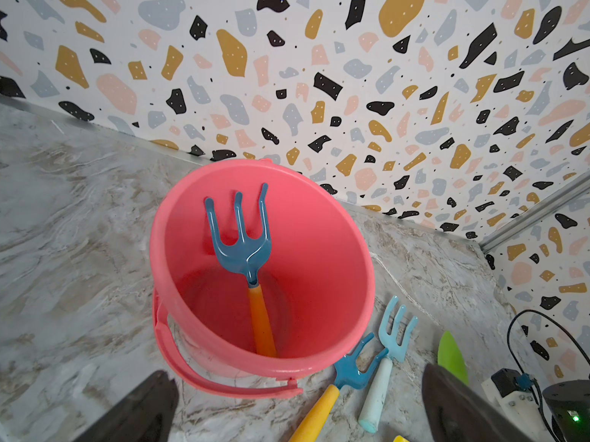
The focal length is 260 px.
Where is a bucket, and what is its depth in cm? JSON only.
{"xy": [317, 273], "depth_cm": 33.7}
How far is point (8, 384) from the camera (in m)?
0.242
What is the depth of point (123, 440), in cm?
6.7
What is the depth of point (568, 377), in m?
0.585
